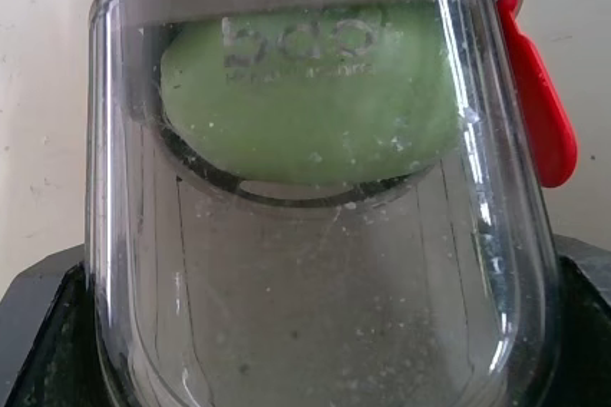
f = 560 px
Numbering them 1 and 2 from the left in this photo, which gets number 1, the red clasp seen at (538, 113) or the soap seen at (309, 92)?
the soap
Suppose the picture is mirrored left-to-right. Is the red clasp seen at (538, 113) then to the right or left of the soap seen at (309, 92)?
left
